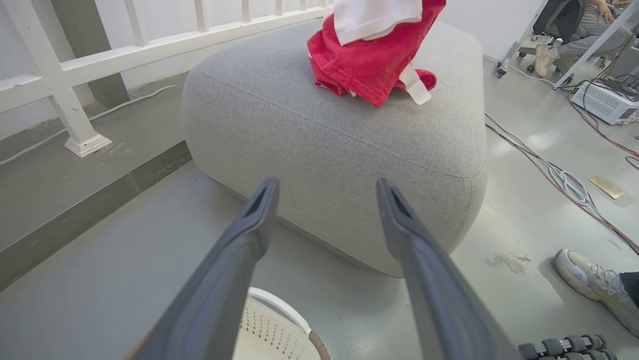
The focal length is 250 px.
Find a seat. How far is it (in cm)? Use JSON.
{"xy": [299, 140], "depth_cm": 35.2}
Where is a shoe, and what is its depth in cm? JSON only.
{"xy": [589, 280], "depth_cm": 57.4}
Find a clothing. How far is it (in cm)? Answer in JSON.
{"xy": [369, 65], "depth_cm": 32.4}
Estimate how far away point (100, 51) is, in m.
0.64
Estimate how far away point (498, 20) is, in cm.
161.3
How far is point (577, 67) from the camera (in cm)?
167.3
